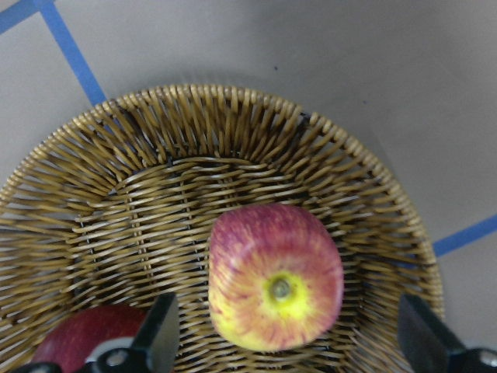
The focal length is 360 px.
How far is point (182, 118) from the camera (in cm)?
18.6
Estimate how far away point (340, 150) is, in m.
0.181
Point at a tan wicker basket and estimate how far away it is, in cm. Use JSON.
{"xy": [111, 206], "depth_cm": 21.7}
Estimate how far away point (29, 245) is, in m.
0.205
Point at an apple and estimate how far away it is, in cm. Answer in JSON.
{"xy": [276, 268], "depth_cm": 15.3}
